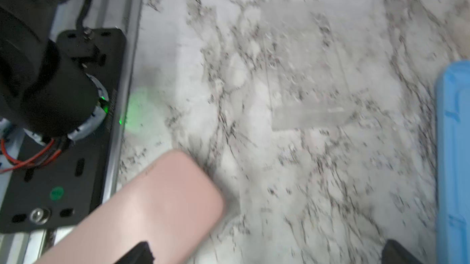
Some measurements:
Would moving the gripper left take it toward the black base plate at x=62, y=188? Answer yes or no.
Yes
Which way — right or left — should the gripper move to line up with the silver screw at x=40, y=214?
left
Say the robot moves its gripper 1 inch forward in the direction it's pointing. Would the fingertips end up short of where they'd be level with the silver screw at x=40, y=214? Answer yes or no.
Yes
